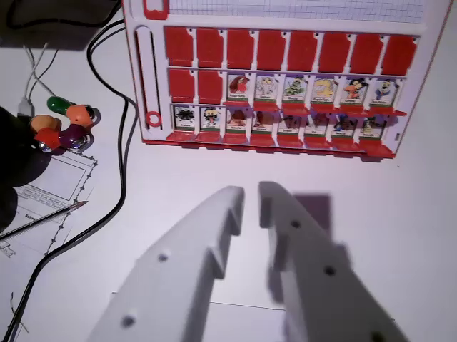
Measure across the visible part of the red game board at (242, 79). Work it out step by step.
Actual span ≈ 30.6 cm
Endpoints: (133, 79), (424, 79)
Apparent span = 424 - 133 = 291 px
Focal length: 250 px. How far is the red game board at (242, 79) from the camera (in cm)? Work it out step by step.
Depth = focal length × actual span / apparent span = 250 × 30.6 / 291 = 26.3 cm
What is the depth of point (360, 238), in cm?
27.7
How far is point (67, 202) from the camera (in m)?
0.30
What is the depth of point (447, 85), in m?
0.32
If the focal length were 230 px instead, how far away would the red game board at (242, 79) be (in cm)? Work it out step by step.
Depth = focal length × actual span / apparent span = 230 × 30.6 / 291 = 24.2 cm
